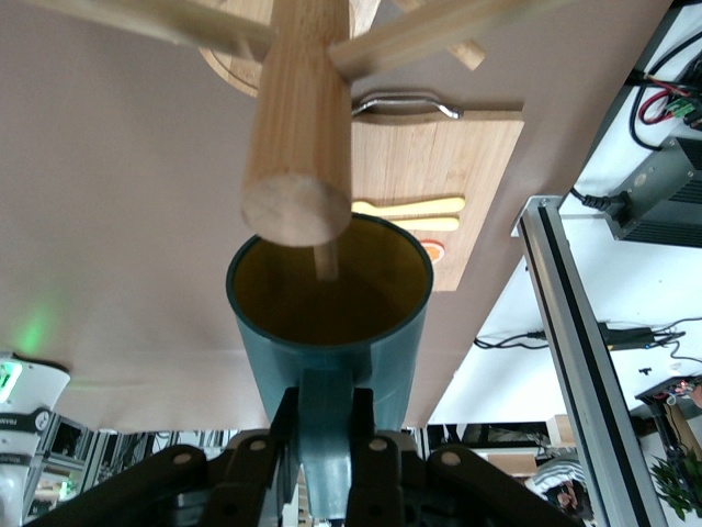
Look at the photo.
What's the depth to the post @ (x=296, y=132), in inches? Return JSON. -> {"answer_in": 3.3}
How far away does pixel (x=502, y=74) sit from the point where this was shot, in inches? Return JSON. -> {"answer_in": 14.8}
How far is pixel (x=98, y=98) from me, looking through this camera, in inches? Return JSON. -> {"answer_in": 15.3}
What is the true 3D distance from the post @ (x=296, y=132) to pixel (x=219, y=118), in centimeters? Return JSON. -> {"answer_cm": 36.7}
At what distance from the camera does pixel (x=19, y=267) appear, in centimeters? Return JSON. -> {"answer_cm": 62.2}
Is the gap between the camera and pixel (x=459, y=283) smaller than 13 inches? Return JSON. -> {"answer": false}
